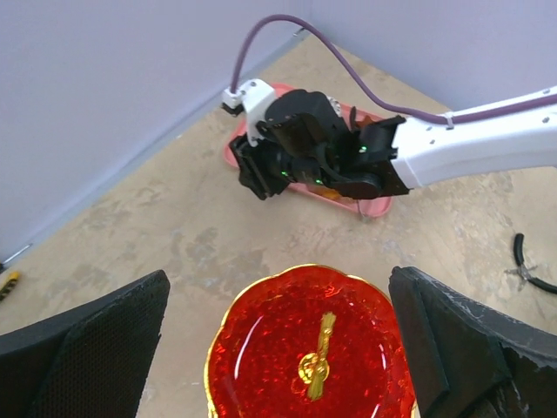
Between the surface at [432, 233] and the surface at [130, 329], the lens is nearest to the surface at [130, 329].
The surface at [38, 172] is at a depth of 565 mm.
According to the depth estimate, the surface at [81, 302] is 546 mm from the camera.
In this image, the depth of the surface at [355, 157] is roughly 405 mm.
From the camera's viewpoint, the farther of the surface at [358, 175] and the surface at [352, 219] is the surface at [352, 219].
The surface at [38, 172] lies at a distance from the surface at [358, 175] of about 464 mm.
